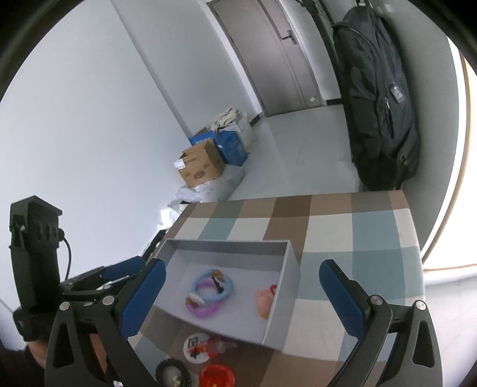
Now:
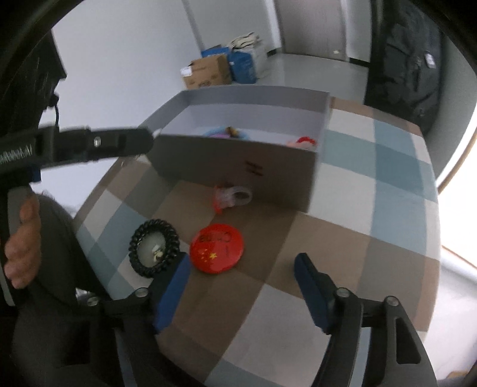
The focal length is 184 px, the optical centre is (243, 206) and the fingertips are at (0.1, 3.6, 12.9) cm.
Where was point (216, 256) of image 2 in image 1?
[217, 386]
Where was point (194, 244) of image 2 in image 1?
[201, 377]
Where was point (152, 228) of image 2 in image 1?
[169, 365]
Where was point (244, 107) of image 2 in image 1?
[222, 255]
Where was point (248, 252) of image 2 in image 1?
[239, 382]
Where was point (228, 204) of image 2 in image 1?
[219, 352]
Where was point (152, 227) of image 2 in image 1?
[169, 364]
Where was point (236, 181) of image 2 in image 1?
[223, 336]
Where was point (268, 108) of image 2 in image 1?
[241, 255]
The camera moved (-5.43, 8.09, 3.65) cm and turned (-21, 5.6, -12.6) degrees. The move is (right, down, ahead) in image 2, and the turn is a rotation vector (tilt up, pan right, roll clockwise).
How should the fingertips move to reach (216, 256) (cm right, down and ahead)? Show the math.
Same point in image 1: (217, 386)
Lens distortion: too large to triangulate
Estimated depth ≈ 12.9 cm
Right of the camera = (x − centre x) × depth / focal length = (216 − 243) × 12.9 / 184 = -1.9 cm
Down from the camera = (y − centre y) × depth / focal length = (256 − 206) × 12.9 / 184 = 3.5 cm
Offset = (right, down, depth) − fingertips = (-1.9, 3.5, 12.9) − (0.1, 3.6, 12.9) = (-2.0, -0.1, 0.0) cm
Between the fingers? maybe
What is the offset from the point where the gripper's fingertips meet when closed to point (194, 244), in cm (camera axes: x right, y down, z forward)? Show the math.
Same point in image 1: (201, 377)
Lens distortion: too large to triangulate
Estimated depth ≈ 13.9 cm
Right of the camera ≈ -3.8 cm
Down from the camera ≈ 3.0 cm
Offset = (right, down, depth) − fingertips = (-3.8, 3.0, 13.9) − (0.1, 3.6, 12.9) = (-3.9, -0.6, 1.0) cm
Between the fingers? maybe
